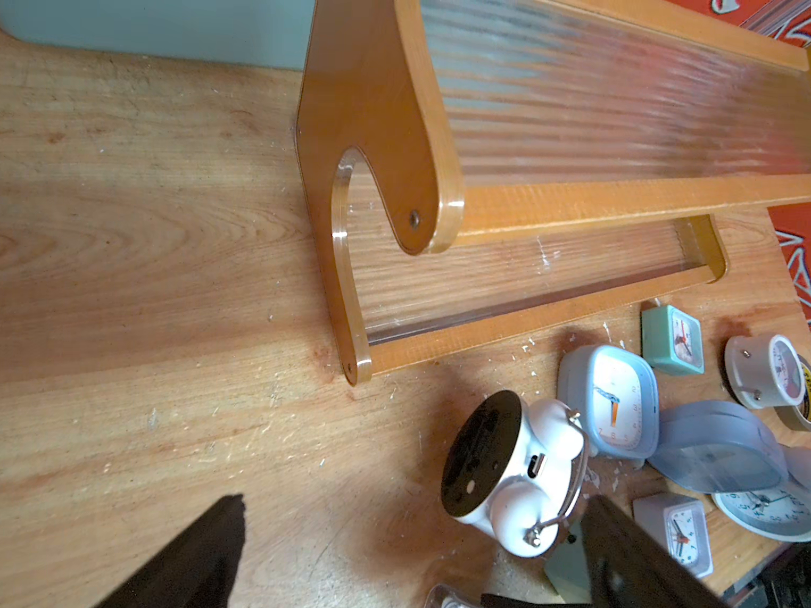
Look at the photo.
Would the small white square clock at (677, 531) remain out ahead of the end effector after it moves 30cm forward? no
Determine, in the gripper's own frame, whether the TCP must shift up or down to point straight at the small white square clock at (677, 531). down
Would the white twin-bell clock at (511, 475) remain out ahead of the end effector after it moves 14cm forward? no
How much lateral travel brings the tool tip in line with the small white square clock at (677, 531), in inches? 9.7in to the right
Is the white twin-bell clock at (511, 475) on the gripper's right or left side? right
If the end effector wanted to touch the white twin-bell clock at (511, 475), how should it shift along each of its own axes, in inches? 2.3in to the right, 3.3in down, 3.1in forward
